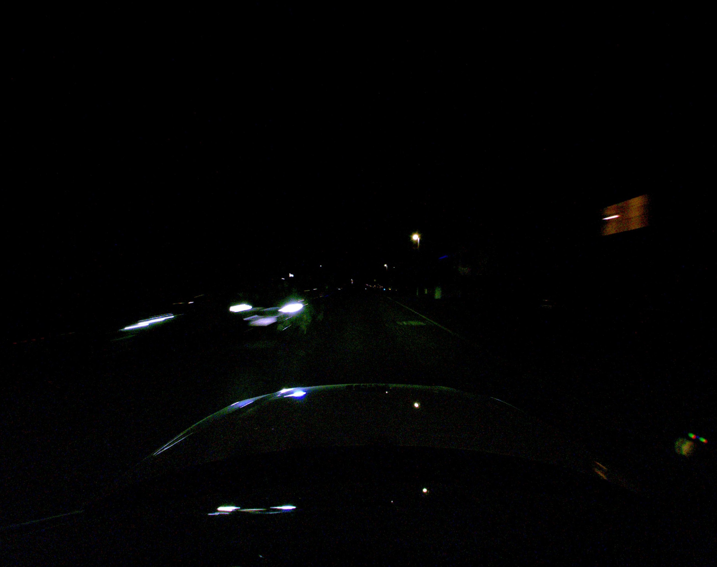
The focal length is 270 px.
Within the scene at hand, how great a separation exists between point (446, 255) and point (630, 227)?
62.1 ft

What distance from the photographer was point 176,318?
6.58 metres

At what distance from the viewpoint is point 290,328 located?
783cm

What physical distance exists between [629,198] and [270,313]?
13250 mm

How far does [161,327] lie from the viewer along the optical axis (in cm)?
610

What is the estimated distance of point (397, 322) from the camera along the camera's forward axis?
33.6ft

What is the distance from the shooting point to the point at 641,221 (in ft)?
31.2

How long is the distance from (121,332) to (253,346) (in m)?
2.50

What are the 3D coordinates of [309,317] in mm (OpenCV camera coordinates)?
(-1696, 1106, 8372)

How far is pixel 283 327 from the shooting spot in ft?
25.2

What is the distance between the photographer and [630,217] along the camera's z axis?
9889mm

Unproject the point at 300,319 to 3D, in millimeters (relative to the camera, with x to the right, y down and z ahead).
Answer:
(-1819, 1059, 7716)

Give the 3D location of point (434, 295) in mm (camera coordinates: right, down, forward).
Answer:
(6975, 1272, 26156)

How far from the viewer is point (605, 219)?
41.1ft

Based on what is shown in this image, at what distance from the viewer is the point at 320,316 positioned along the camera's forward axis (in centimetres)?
1097
